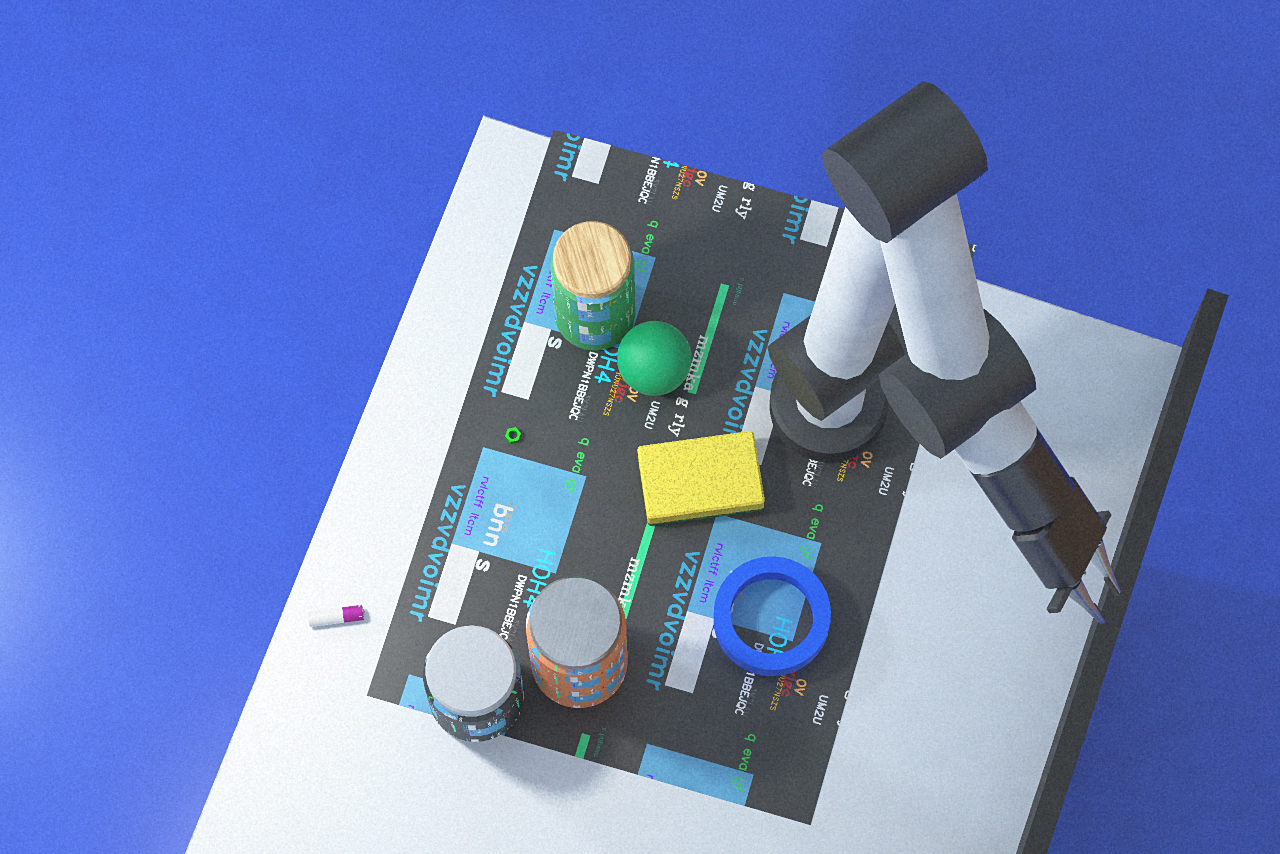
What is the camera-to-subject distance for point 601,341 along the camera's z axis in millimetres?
3131

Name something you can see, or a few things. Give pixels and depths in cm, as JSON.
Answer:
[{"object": "ball", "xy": [654, 358], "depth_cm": 308.5}, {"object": "jar", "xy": [473, 683], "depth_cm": 295.4}]

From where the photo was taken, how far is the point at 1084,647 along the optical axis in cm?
305.0

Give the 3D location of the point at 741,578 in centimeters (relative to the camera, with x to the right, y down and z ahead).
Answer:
(9.2, 13.7, 306.6)

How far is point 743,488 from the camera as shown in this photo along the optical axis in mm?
3089

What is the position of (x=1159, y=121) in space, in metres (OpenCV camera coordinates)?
(0.621, -0.365, 4.041)

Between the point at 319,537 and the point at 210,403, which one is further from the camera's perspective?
the point at 210,403

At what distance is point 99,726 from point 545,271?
955 millimetres

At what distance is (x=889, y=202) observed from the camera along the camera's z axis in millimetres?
2446

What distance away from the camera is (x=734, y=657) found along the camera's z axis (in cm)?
304.8

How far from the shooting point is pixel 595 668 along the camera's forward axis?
2.93 metres

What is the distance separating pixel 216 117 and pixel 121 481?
0.46 meters

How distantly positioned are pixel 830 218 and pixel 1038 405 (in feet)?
0.87

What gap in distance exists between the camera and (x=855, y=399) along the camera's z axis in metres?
3.04

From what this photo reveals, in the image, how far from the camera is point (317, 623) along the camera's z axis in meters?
3.07

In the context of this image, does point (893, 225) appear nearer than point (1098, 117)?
Yes

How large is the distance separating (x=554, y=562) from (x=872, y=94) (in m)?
1.15
